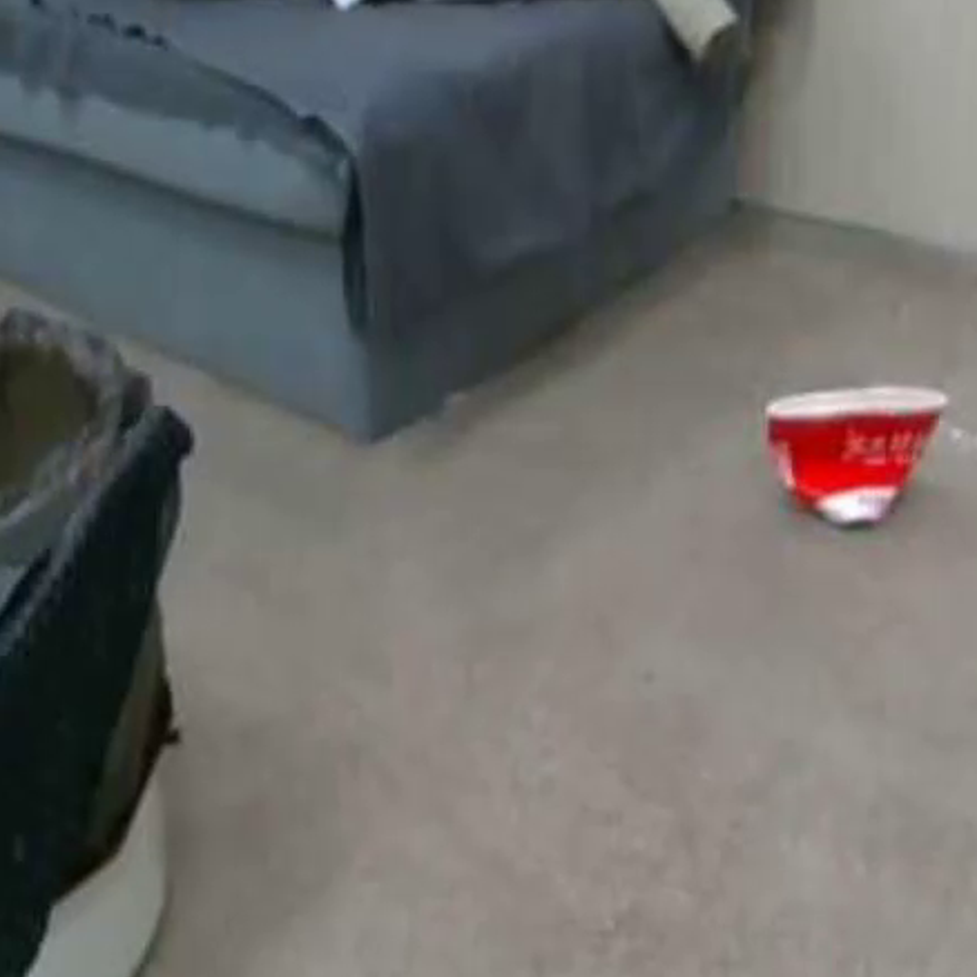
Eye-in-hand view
From one end to the other, the crushed red-and-white paper cup near 850,447 is roughly 13 cm.
The photo places the crushed red-and-white paper cup near 850,447 at a depth of 97 cm.
